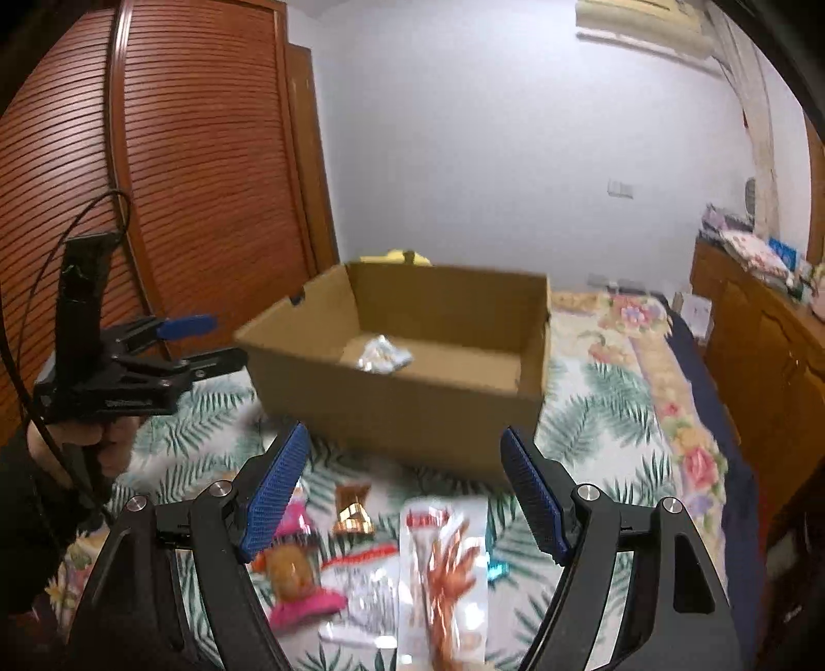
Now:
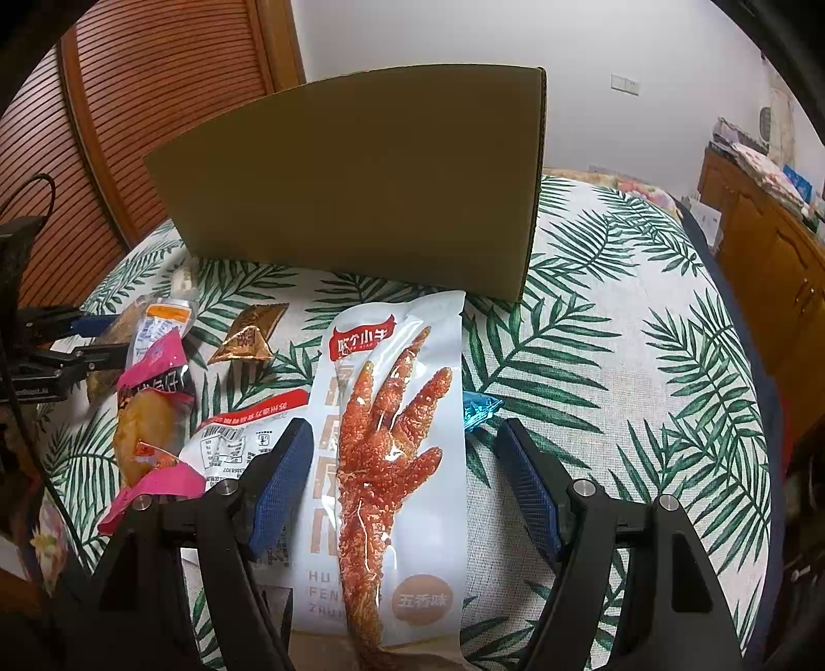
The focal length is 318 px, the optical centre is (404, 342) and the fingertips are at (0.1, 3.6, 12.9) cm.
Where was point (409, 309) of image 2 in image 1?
[455, 505]
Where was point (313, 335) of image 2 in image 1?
[393, 509]
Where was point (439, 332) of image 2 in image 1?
[473, 521]
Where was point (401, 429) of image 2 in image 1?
[458, 569]
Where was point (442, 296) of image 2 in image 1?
[475, 499]
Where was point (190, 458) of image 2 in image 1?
[328, 585]
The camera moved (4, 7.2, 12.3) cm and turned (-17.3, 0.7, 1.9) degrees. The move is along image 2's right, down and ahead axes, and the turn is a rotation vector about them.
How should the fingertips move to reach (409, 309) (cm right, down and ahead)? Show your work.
In image 1: (455, 505)
Lens distortion: too large to triangulate
Estimated depth: about 14.3 cm
Right of the camera = (x - centre x) * depth / focal length = (409 - 404) * 14.3 / 318 = 0.2 cm
Down from the camera = (y - centre y) * depth / focal length = (309 - 342) * 14.3 / 318 = -1.5 cm
From the fingertips = (right, down, depth) - fingertips = (0.2, -1.5, 14.3) - (0.1, 3.6, 12.9) = (0.1, -5.1, 1.4) cm
Between the fingers? no
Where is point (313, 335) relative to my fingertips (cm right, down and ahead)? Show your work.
In image 1: (393, 509)
Lens distortion: significant, but it mostly cancels in the depth
Without the rotation = (393, 509) rotated by (17.3, -0.7, -1.9) degrees = (394, 401)
Disparity in x = 394 - 313 = 81 px
Pixels from centre = 394 - 404 = -10 px
Depth = (focal length * move right - pixels from centre * move ahead) / disparity = (318 * 4 - (-10) * 12.3) / 81 = (1272 - (-123)) / 81 = 1395 / 81 = 17.2 cm
Right of the camera: about -5.1 cm
Down from the camera: about -0.4 cm
From the fingertips = (right, down, depth) - fingertips = (-5.1, -0.4, 17.2) - (0.1, 3.6, 12.9) = (-5.2, -4.0, 4.3) cm
Between the fingers? no
